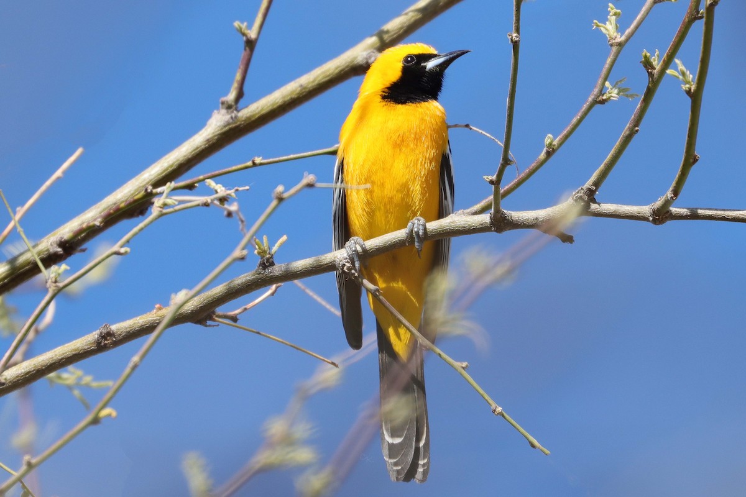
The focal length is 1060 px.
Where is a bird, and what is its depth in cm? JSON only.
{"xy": [385, 204], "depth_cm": 43.7}
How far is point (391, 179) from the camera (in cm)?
43.7
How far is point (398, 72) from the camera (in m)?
0.491
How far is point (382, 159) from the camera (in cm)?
43.9
